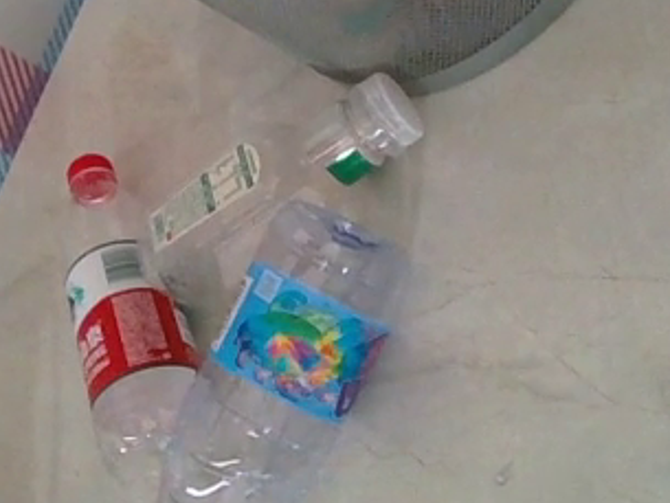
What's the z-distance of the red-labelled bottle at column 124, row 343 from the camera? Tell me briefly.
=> The depth is 17.8 inches.
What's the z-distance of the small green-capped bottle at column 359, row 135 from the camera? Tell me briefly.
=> The depth is 16.8 inches.
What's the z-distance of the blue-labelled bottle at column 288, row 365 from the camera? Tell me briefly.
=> The depth is 14.9 inches.
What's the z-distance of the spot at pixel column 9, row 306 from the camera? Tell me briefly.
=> The depth is 25.4 inches.
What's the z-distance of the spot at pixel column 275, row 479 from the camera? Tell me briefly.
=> The depth is 15.8 inches.
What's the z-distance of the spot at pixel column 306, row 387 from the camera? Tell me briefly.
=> The depth is 15.0 inches.
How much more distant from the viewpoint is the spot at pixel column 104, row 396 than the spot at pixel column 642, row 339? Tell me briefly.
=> By about 3.5 inches.
